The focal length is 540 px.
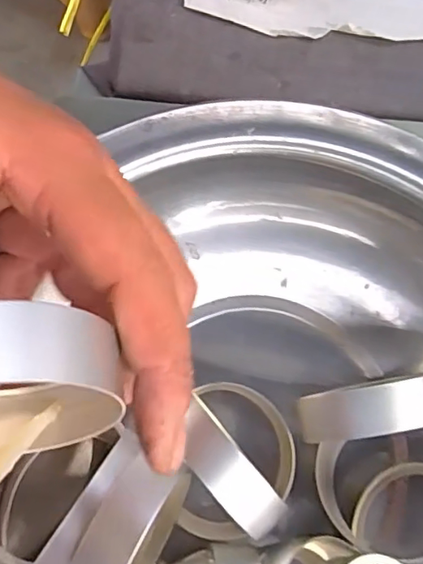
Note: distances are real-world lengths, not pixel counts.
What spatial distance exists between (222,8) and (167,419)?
0.927 feet

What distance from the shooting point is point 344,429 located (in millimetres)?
237

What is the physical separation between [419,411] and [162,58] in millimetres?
244

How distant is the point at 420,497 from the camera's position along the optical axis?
0.939ft

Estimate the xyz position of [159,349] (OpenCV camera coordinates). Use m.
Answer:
(-0.013, 0.016, 0.140)

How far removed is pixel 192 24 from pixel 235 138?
4.83 inches

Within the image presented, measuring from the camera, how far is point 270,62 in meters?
0.326

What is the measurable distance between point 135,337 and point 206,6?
271mm

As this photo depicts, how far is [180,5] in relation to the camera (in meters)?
0.330

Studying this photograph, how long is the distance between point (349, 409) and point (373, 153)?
0.115 metres

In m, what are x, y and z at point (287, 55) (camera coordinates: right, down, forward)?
(0.049, -0.145, 0.326)

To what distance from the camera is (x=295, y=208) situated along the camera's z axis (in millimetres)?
254

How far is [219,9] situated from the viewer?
0.329m

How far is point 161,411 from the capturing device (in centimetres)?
14.1

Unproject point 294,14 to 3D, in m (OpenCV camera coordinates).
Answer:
(0.055, -0.176, 0.331)

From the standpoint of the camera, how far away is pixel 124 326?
14.0 cm

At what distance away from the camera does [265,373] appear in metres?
0.299
